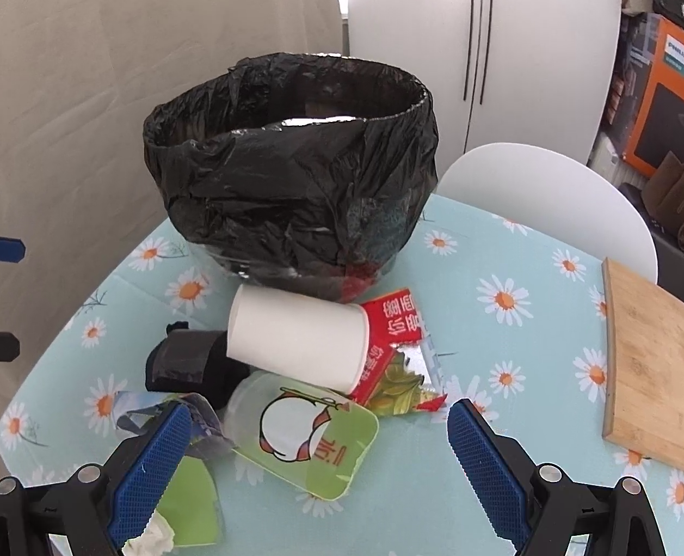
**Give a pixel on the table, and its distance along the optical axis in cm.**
(480,342), 29.2 centimeters

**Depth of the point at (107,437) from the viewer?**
22.6 centimeters

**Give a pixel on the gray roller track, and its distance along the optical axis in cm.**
Gray roller track not found

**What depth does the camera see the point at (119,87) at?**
42.9 centimeters

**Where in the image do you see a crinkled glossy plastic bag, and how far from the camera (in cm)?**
(295,184), 17.5 centimeters

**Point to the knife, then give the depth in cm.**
Not in view

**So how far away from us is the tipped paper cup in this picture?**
21.8 centimeters

